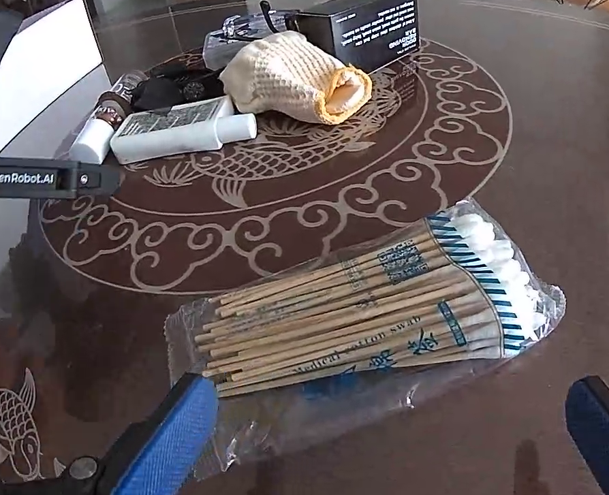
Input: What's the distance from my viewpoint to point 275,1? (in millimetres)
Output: approximately 504 millimetres
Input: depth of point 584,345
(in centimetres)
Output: approximately 13.0 centimetres
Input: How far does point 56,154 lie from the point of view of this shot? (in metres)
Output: approximately 0.313 metres
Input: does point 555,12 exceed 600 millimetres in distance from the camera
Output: no
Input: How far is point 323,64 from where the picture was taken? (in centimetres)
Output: approximately 24.5 centimetres
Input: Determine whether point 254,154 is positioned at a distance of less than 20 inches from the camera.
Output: yes
